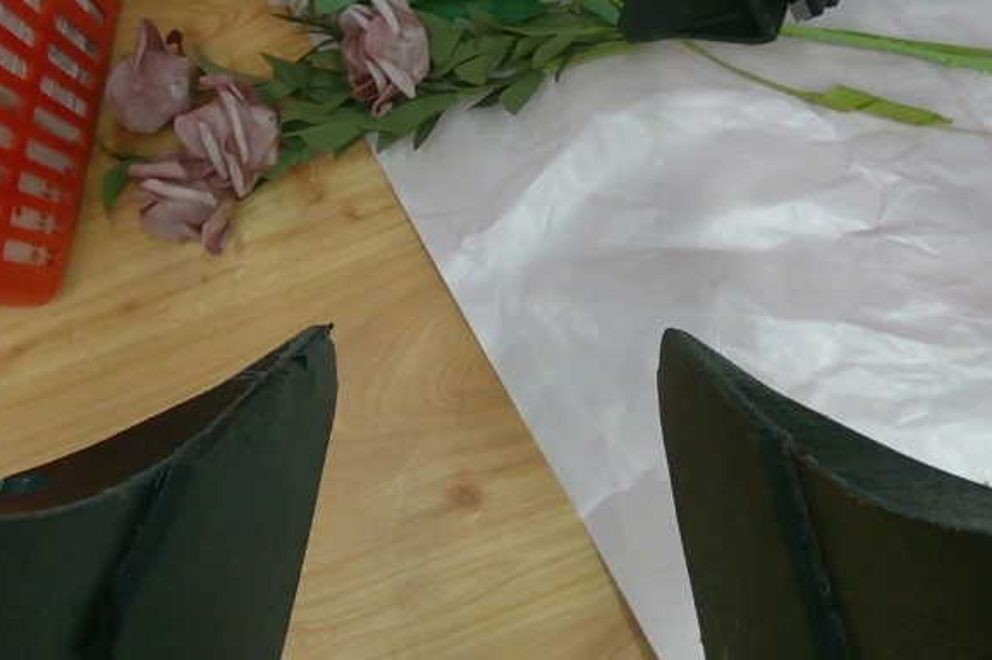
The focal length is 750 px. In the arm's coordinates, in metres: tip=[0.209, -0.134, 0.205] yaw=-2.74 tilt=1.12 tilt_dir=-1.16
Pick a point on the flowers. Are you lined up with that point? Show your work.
Flowers: at (449, 7)
Where the gripper would land if lowered vertically: (509, 387)
Offset right in the picture ~ -0.027 m
Offset up in the picture ~ 0.171 m
Picture right, in the arm's axes = (cos(yaw), sin(yaw)) = (cos(-2.74), sin(-2.74)) = (-0.920, -0.391)
Picture up, in the arm's axes = (-sin(yaw), cos(yaw)) = (0.391, -0.920)
Move = offset right * picture right + offset up * picture up = -0.027 * (-0.920, -0.391) + 0.171 * (0.391, -0.920) = (0.092, -0.147) m
New position = tip + move = (0.209, -0.134) + (0.092, -0.147) = (0.301, -0.281) m
Length of the move = sqrt(0.092**2 + (-0.147)**2) = 0.173 m
Lined up (within 0.02 m)? 0.173 >= 0.02, so no
